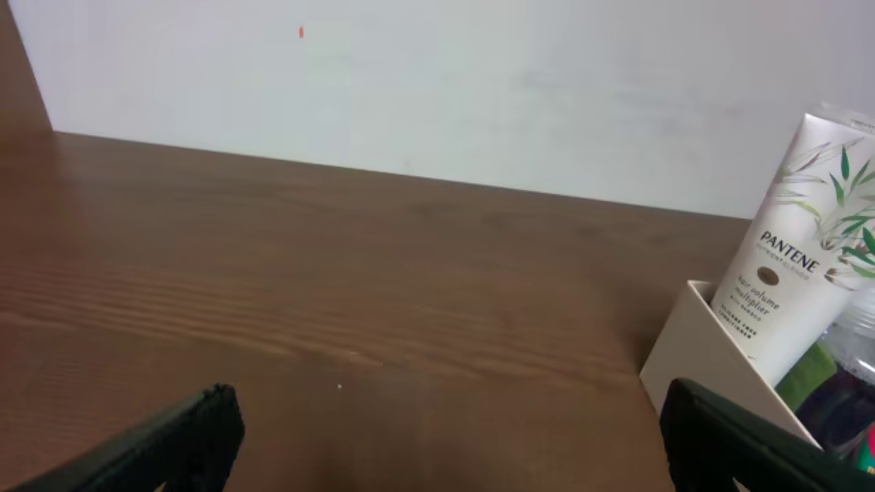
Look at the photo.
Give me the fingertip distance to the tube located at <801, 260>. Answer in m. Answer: 0.223 m
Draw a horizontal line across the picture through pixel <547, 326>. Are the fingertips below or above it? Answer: below
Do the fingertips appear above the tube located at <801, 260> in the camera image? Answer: no
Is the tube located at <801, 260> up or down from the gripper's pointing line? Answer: down
